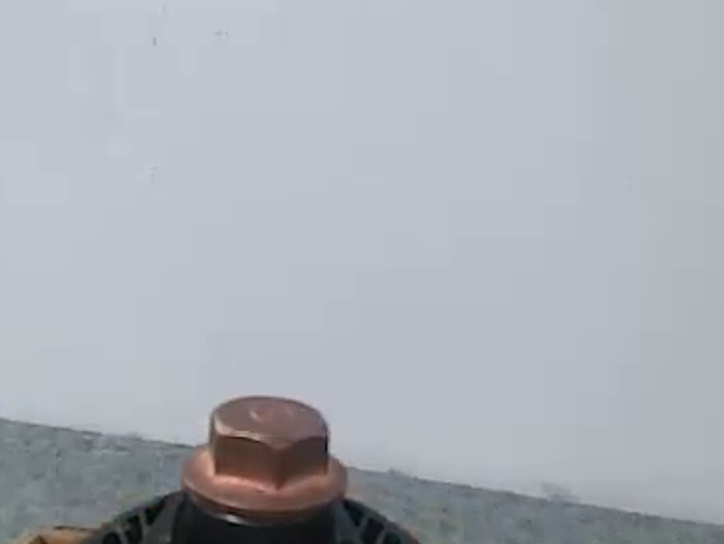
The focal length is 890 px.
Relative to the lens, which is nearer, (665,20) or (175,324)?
(665,20)

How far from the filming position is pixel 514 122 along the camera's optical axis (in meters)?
0.33

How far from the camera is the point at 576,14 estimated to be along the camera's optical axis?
0.32 meters

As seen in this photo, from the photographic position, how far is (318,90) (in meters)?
0.34

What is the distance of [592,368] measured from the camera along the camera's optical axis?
35.9 centimetres

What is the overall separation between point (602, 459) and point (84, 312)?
0.767 ft

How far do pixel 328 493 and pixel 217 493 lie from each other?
0.046ft

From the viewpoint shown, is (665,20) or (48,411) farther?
(48,411)

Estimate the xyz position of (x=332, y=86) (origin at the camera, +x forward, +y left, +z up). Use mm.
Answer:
(341, 11, 69)

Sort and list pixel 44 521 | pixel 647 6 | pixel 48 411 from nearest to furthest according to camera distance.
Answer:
1. pixel 647 6
2. pixel 44 521
3. pixel 48 411

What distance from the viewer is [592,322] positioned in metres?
0.35

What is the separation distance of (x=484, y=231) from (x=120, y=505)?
18.6 cm

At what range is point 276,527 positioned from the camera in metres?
0.11

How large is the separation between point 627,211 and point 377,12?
0.12 m

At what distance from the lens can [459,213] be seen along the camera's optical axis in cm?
34.8

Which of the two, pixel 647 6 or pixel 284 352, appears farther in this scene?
pixel 284 352

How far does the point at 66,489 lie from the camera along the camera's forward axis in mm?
372

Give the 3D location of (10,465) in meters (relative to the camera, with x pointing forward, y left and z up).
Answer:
(0.388, 0.157, -0.086)

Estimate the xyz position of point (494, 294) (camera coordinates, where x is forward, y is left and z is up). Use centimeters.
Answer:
(35.6, -5.2, -0.9)

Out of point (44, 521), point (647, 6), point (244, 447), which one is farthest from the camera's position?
point (44, 521)

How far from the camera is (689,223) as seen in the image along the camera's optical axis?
1.094ft

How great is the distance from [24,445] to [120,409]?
0.05 meters
